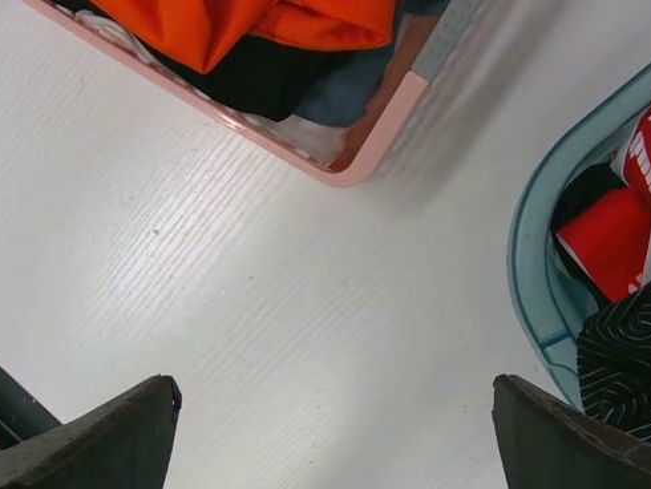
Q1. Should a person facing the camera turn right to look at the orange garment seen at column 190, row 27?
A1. Yes.

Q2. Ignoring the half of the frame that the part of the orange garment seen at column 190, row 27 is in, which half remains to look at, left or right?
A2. Right.

